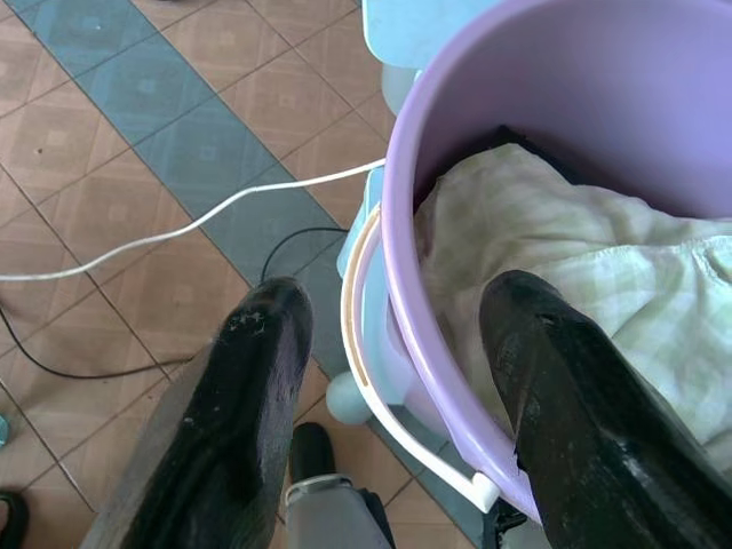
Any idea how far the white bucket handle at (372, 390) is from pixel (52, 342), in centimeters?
Looks like 72.0cm.
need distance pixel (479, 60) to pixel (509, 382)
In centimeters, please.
They're about 23.5cm apart.
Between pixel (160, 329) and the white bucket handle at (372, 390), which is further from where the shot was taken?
I think pixel (160, 329).
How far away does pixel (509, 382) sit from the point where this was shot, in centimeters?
Roughly 9.0cm from the viewpoint.
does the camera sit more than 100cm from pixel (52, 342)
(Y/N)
N
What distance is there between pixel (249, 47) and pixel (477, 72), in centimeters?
Just about 80.8cm.
